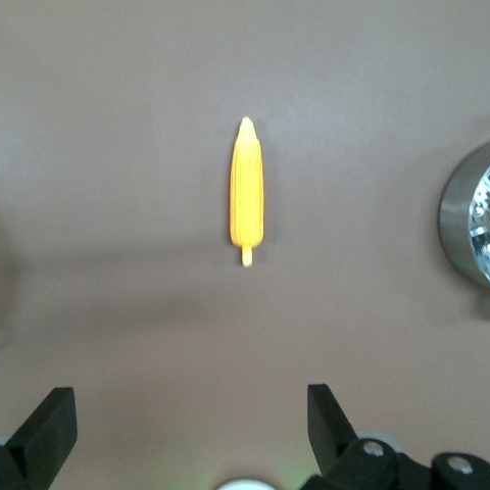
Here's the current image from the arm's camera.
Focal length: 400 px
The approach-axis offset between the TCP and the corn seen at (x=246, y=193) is 0.401 m.
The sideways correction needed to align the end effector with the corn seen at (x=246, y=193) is 0.053 m right.
